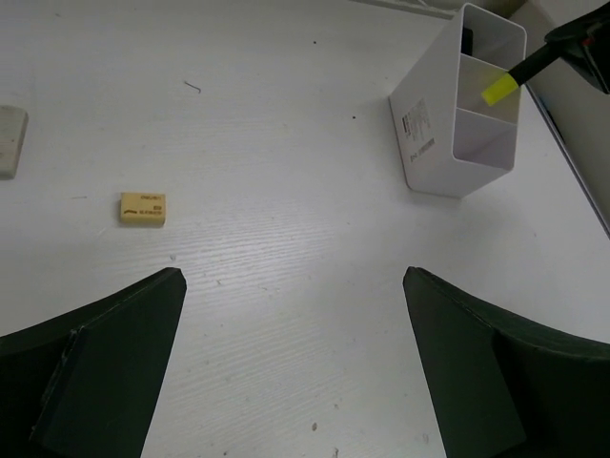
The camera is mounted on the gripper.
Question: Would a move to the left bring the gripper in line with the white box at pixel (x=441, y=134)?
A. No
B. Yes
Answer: A. No

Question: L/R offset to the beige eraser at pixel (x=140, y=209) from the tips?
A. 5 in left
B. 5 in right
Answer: A. 5 in left

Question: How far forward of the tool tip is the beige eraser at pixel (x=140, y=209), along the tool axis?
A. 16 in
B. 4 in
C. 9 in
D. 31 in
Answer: B. 4 in

